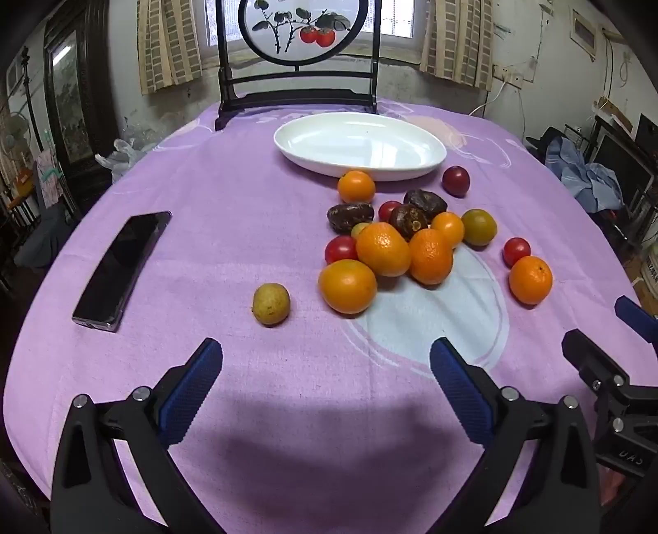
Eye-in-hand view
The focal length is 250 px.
Measuring horizontal pixel position from the image's left edge, is the small yellow fruit at <271, 304> farther from that edge than the green-yellow citrus?
[a] no
[b] yes

[a] no

Horizontally in the camera view, the space between the green-yellow citrus and the black phone lies on which side of the black phone, left or right?
[a] right
[b] left

[a] right

If the small yellow fruit at <271, 304> is going to bump into the black phone by moving sideways, it has to move which way in the picture, right or left?
[a] left
[b] right

[a] left

